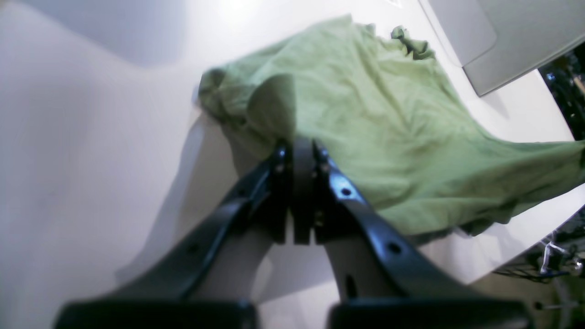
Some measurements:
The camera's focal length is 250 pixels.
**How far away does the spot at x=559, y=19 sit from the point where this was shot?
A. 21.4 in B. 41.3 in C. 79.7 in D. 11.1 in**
A. 21.4 in

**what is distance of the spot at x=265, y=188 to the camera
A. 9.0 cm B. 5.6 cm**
A. 9.0 cm

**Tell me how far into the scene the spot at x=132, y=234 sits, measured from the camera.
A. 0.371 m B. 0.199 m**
B. 0.199 m

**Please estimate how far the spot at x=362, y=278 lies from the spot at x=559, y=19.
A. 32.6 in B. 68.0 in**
A. 32.6 in

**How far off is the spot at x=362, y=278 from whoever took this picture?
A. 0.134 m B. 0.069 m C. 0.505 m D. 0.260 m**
B. 0.069 m

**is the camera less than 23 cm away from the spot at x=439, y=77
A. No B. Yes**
A. No

